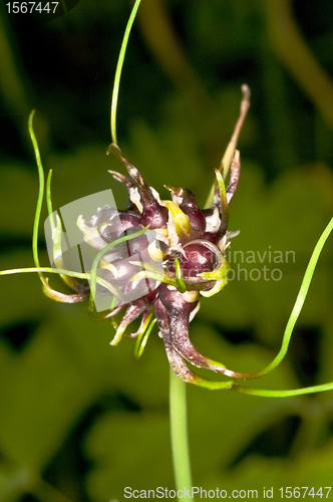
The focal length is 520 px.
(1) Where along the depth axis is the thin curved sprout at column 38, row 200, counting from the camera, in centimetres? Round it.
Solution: approximately 8 cm
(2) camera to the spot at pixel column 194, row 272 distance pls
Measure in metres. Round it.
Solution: approximately 0.08 m
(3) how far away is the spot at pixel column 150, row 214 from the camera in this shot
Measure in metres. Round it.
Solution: approximately 0.08 m
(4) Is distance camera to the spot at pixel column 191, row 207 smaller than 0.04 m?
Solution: no
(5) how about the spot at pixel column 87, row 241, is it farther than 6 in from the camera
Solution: no
